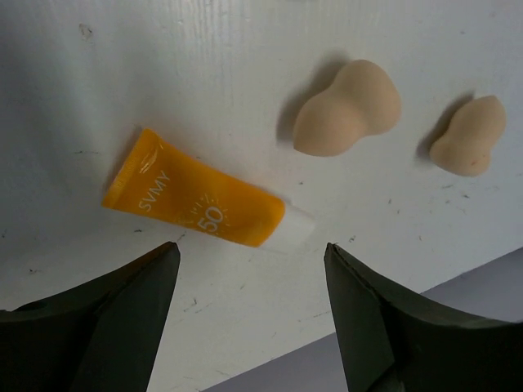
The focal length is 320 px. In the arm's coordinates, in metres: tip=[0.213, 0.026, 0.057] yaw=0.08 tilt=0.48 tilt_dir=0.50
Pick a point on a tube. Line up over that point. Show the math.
Tube: at (162, 184)
Where the gripper would land: (230, 207)
Error right in the picture ≈ -0.030 m
Error up in the picture ≈ 0.018 m
Picture right, in the arm's axes = (cos(yaw), sin(yaw)) = (cos(0.08), sin(0.08)) = (0.997, 0.080)
Picture up, in the arm's axes = (-sin(yaw), cos(yaw)) = (-0.080, 0.997)
Move = error right × picture right + error up × picture up = -0.030 × (0.997, 0.080) + 0.018 × (-0.080, 0.997) = (-0.031, 0.016) m
Goal = tip + move = (0.213, 0.026) + (-0.031, 0.016) = (0.182, 0.042) m
Distance to move = √((-0.031)² + 0.016²) = 0.035 m
Lined up before the move (within 0.02 m)? 0.035 ≥ 0.02, so no
